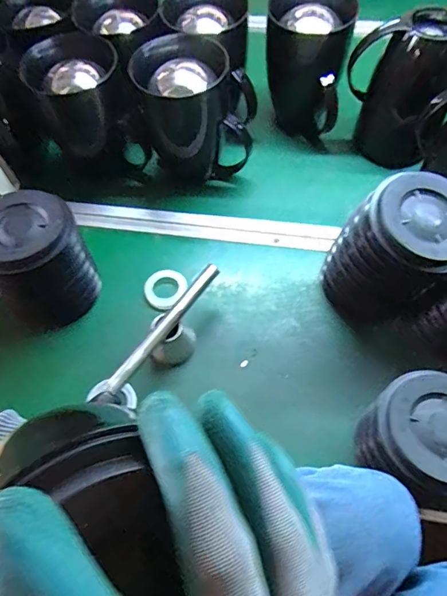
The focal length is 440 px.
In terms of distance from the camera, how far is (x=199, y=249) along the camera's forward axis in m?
0.668

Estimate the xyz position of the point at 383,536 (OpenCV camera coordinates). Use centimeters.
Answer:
(13.1, 19.4, 35.5)

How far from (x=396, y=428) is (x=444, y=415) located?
2.09 inches

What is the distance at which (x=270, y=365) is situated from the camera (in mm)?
561

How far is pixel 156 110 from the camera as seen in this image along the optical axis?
0.614 m

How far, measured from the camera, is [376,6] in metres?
1.011

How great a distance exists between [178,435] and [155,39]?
60.9 centimetres

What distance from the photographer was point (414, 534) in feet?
1.206

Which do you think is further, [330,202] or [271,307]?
[330,202]

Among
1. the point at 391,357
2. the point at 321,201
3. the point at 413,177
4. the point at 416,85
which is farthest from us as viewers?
the point at 321,201

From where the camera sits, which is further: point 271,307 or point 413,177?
point 271,307

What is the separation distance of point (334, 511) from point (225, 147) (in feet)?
1.694

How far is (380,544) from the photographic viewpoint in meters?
0.353

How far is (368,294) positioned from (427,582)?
330 mm

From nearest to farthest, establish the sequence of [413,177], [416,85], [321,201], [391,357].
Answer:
[413,177]
[391,357]
[416,85]
[321,201]

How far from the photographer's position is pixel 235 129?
646mm

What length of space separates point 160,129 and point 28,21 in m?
0.259

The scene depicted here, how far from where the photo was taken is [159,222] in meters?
0.680

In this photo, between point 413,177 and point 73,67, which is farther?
point 73,67

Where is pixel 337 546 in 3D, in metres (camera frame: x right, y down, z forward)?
(0.093, 0.202, 0.354)

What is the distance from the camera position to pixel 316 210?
2.345ft

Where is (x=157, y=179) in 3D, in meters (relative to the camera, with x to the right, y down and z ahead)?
(-0.112, -0.204, 0.746)

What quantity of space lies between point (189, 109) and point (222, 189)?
0.505ft
